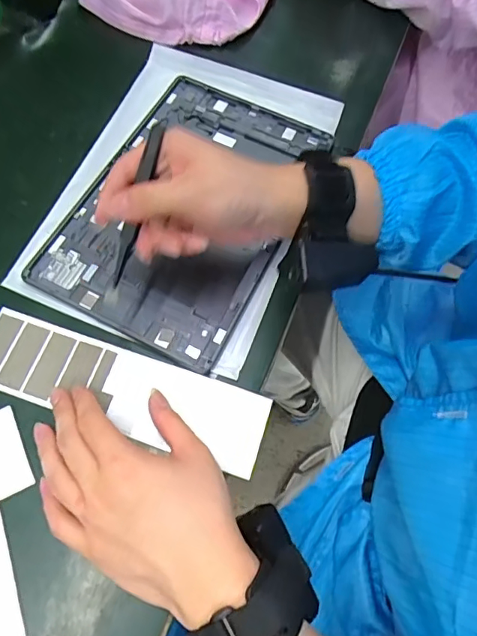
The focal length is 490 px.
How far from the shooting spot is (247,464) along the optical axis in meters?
0.343

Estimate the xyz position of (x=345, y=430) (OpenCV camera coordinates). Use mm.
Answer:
(115, 122, 538)

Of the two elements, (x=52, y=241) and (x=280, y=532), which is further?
(x=52, y=241)

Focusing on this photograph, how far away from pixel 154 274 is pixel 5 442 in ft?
0.529

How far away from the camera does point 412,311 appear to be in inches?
20.72

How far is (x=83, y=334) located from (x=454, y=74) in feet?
2.025

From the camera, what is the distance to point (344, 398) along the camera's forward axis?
1.941 feet

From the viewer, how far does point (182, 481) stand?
29.6 cm

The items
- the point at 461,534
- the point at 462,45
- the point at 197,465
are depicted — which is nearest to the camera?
the point at 461,534

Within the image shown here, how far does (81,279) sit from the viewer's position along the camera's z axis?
385mm

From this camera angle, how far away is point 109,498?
0.945ft

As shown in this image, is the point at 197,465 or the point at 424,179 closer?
the point at 197,465

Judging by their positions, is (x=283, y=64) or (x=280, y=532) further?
(x=283, y=64)

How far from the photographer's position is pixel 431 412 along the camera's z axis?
313 mm

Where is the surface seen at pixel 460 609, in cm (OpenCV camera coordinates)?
(10.3, 13.5, 23.6)

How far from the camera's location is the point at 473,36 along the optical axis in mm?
505

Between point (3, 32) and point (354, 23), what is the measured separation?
0.401 meters

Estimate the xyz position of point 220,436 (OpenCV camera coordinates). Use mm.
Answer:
(-13, 83, 348)

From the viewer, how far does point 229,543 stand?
0.286 m

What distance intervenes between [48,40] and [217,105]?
19.4 centimetres

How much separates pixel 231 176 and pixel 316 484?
0.988ft

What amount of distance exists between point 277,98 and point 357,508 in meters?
0.387

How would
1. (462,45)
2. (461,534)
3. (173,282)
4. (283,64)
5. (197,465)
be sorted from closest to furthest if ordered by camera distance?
(461,534), (197,465), (173,282), (462,45), (283,64)
